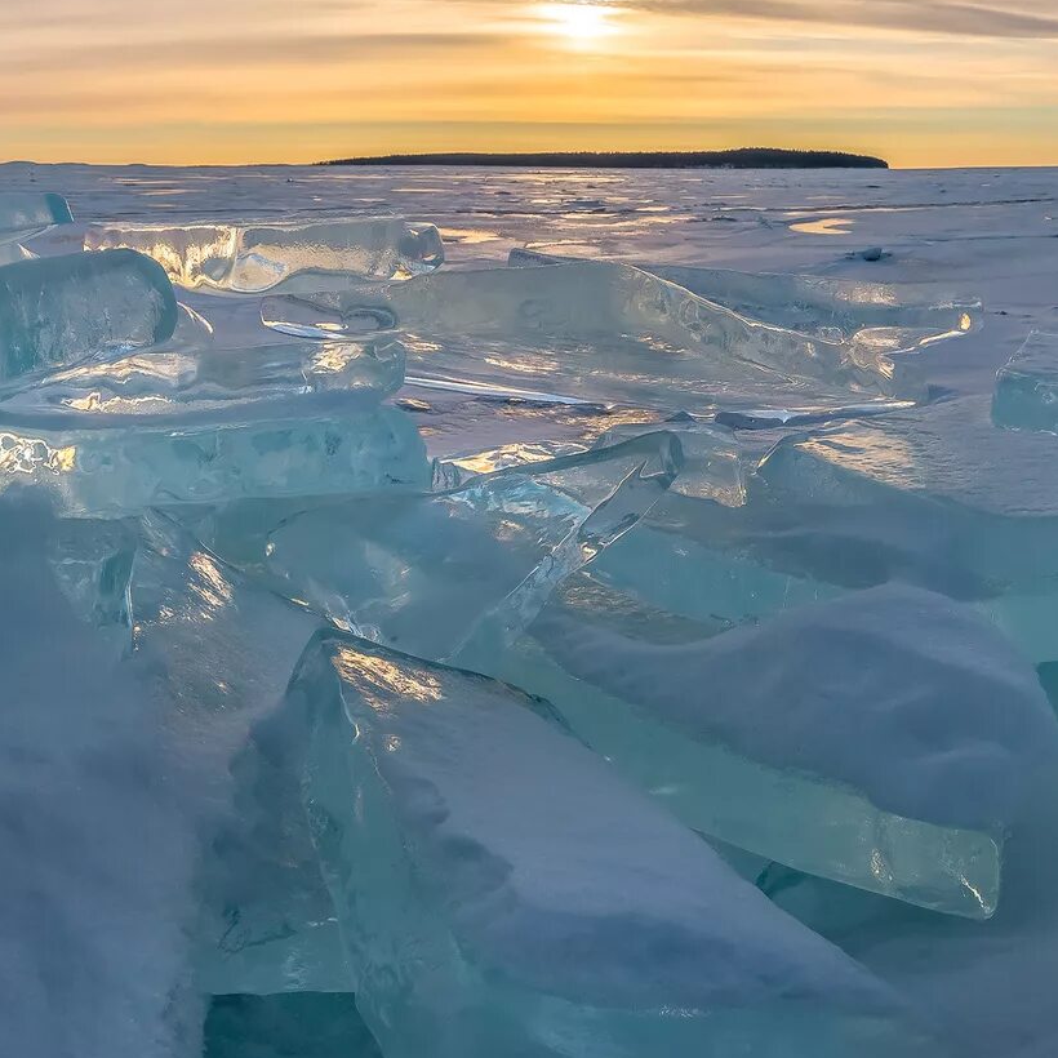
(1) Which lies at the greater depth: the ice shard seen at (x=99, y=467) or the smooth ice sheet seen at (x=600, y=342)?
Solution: smooth ice sheet
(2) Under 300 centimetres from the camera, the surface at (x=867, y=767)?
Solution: Yes
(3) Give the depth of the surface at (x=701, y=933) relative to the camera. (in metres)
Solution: 1.555
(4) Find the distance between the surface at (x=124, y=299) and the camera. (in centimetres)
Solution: 227.1
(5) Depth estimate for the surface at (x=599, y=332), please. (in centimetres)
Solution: 369.8
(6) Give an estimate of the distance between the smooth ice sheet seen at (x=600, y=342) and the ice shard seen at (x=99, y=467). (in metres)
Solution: 1.708
